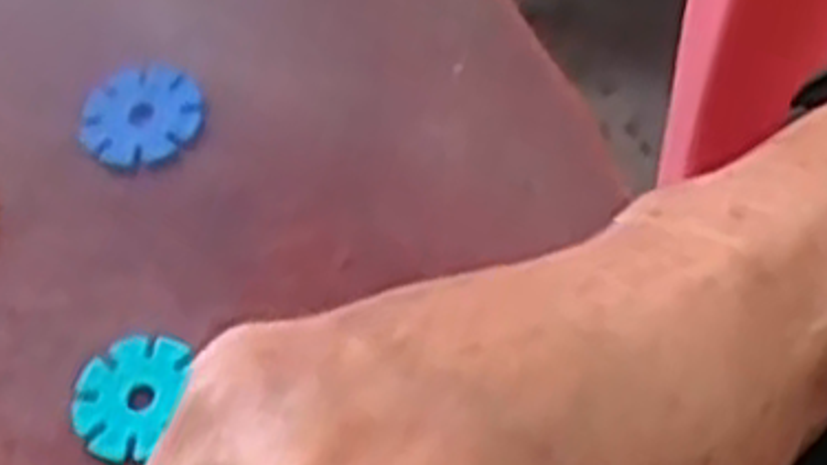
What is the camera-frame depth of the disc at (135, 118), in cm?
41.5
